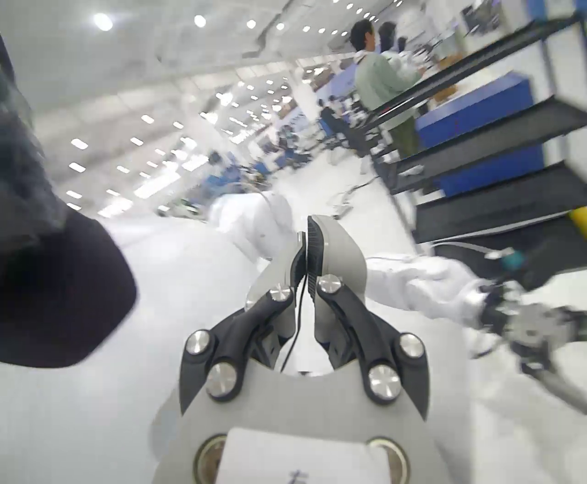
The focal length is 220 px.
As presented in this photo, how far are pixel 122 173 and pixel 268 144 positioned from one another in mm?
3318

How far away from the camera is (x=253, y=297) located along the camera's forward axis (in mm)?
92

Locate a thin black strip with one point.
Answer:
[300,316]

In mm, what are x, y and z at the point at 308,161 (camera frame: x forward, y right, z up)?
(5793, 242, 1787)

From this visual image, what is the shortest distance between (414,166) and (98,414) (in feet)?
4.564

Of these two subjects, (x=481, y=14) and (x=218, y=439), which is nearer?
(x=218, y=439)

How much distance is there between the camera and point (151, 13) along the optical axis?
2.836m

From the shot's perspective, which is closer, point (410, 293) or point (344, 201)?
point (410, 293)

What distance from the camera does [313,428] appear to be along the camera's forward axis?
4.9 centimetres

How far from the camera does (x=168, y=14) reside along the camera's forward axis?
301.9cm

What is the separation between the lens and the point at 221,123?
5149 mm

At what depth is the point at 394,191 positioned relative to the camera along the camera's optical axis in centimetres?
112.5

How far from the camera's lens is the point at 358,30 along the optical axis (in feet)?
6.013

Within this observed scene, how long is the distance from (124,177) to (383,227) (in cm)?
487.0

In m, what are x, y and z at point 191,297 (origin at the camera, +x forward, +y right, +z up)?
(0.192, -0.098, -0.062)

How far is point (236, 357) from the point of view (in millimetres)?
64

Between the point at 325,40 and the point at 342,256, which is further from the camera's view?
the point at 325,40

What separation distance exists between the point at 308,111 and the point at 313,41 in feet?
7.087
